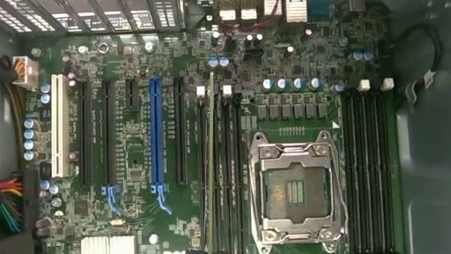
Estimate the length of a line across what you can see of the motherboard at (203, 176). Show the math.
Physical size: about 30.5 cm
Endpoints: (41, 188), (398, 163)
Size in pixels = sqrt((398 - 41)^2 + (188 - 163)^2) = 358 px
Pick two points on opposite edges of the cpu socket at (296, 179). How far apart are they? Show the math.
Physical size: about 8.3 cm
Endpoints: (295, 143), (299, 243)
Size in pixels = sqrt((299 - 295)^2 + (243 - 143)^2) = 100 px
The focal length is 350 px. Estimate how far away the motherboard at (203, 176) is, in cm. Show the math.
Depth = focal length * physical size / size in pixels = 350 * 30.5 / 358 = 29.8 cm
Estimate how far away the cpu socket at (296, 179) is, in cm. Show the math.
Depth = focal length * physical size / size in pixels = 350 * 8.3 / 100 = 29.1 cm
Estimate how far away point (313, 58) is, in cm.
30.4
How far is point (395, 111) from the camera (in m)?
0.300
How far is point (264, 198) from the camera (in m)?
0.292
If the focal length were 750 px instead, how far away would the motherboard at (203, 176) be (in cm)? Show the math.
Depth = focal length * physical size / size in pixels = 750 * 30.5 / 358 = 63.9 cm
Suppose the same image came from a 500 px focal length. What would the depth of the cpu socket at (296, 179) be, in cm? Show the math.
Depth = focal length * physical size / size in pixels = 500 * 8.3 / 100 = 41.5 cm
